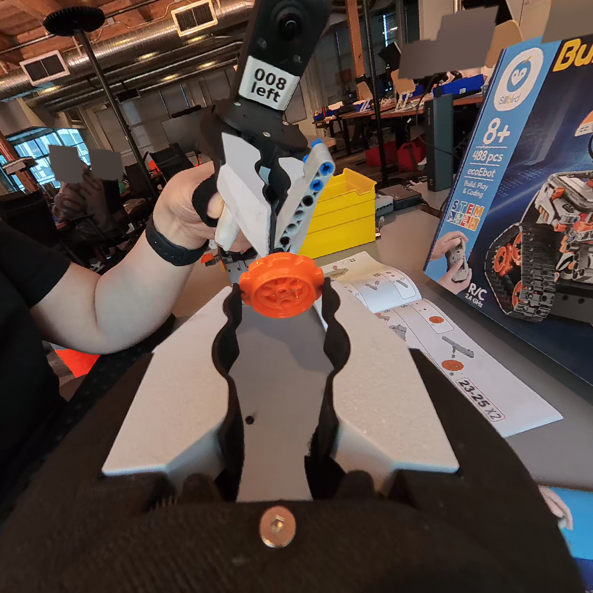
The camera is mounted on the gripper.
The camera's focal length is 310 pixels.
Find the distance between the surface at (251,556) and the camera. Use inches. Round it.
about 2 inches
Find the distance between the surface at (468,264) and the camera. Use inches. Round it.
about 13 inches
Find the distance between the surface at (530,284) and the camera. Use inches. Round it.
about 10 inches
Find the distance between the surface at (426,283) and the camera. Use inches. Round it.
about 16 inches
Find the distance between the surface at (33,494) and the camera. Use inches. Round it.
about 2 inches
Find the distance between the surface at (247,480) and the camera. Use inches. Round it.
about 9 inches
